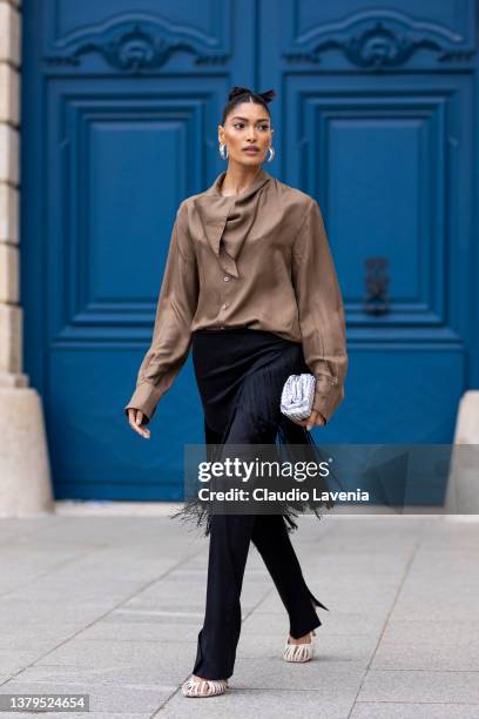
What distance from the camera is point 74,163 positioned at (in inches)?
627

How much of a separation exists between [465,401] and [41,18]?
146 inches

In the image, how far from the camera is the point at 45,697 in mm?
7320

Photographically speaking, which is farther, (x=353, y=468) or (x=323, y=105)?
(x=323, y=105)

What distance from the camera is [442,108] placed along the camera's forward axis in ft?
50.8

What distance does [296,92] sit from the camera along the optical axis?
15.7 m

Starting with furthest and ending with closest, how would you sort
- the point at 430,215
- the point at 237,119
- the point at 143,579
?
1. the point at 430,215
2. the point at 143,579
3. the point at 237,119

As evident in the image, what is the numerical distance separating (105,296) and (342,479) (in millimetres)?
7783

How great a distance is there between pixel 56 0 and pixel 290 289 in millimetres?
8530

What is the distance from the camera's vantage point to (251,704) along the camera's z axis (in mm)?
7251

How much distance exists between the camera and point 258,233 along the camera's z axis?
785 cm

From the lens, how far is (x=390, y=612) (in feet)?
32.0

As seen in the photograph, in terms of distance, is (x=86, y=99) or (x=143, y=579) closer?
(x=143, y=579)

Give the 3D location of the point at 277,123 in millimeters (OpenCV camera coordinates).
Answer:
(239, -1475, 15690)

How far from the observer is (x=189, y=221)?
26.3 ft

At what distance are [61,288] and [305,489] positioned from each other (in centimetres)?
806

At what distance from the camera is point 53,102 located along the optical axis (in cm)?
1599

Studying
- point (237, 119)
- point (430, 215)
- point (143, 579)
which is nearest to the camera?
point (237, 119)

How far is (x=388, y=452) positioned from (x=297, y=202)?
1109mm

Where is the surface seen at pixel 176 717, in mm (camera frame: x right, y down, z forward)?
(-175, 997, 6988)

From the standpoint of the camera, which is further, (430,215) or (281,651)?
(430,215)

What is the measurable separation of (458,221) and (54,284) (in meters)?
2.60

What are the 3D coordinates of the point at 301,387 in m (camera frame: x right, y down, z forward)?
(0.19, 0.08, 7.64)
